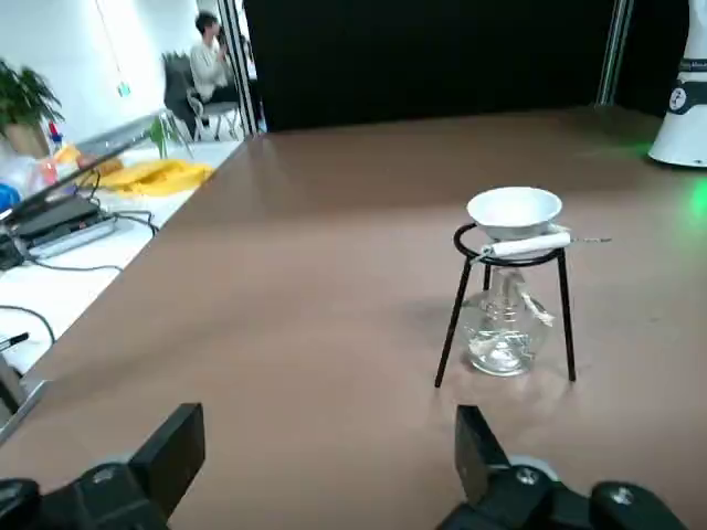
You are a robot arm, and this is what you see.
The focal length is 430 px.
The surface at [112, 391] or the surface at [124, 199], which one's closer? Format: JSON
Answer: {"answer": "surface at [112, 391]"}
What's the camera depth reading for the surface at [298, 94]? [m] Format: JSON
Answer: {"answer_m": 1.36}
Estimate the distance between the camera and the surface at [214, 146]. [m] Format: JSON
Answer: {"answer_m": 1.32}
